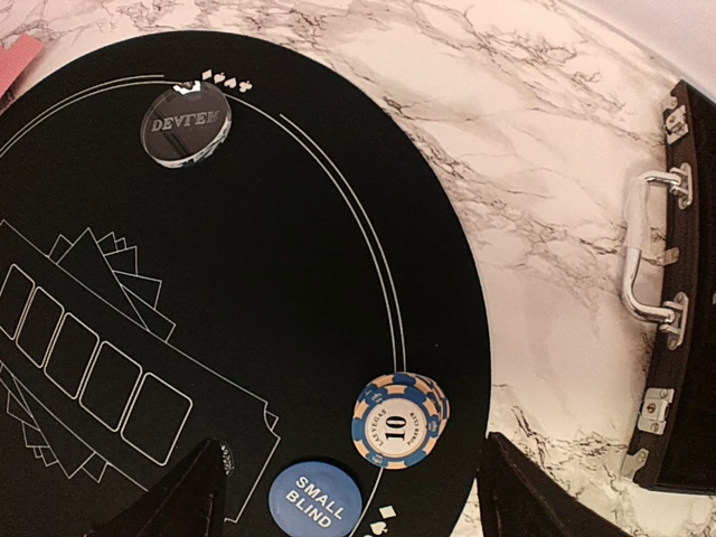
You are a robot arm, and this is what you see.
How far does the camera sit from the surface at x=128, y=198, in meters? Digits only. -> 0.211
How far away from the viewer does the surface at x=93, y=453 sit, in meters? Digits only. -> 0.179
How much greater is the camera distance to the surface at x=410, y=81 than to the surface at x=392, y=308, in meters? Digits only. -> 0.032
Tell me the distance between the camera and the surface at x=666, y=363. Give it in meters. Digits only. -> 0.172
The surface at x=264, y=232 to the surface at x=666, y=363, how far, in meters? Digits only. -> 0.250
What's the length of the vector from the surface at x=93, y=453 to the surface at x=128, y=198, in meters? Digits only. -> 0.159
